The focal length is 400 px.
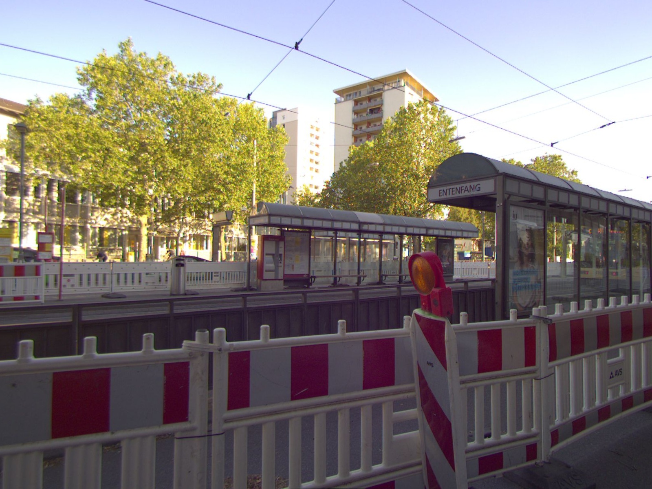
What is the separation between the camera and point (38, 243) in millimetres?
16116

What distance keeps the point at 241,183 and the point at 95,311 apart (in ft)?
78.8

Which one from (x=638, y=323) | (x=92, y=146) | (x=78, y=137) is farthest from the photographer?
(x=78, y=137)

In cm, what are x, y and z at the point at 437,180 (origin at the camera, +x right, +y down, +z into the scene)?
(212, -117, 760)

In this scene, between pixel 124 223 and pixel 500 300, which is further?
pixel 124 223

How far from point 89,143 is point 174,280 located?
19.6 m

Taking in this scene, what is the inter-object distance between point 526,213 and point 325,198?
46746 millimetres

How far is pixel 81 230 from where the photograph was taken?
38170 mm

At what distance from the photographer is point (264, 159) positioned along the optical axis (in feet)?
131

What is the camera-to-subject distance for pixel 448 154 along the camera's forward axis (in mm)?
7313

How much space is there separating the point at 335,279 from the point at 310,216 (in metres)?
3.97

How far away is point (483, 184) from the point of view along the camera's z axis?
6731 mm

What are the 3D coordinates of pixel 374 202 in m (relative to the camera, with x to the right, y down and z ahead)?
(6.34, -5.25, 51.93)

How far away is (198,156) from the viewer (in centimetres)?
3608

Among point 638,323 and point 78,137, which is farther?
point 78,137

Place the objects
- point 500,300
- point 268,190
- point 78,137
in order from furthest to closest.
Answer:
point 268,190, point 78,137, point 500,300

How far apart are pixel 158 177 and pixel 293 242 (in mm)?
19231

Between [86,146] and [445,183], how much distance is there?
26.5m

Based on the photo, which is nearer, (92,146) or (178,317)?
(178,317)

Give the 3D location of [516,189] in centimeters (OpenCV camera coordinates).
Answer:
(325, -89, 674)

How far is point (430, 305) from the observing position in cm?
557

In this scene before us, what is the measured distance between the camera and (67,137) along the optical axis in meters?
27.8

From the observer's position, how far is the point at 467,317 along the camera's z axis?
598 centimetres
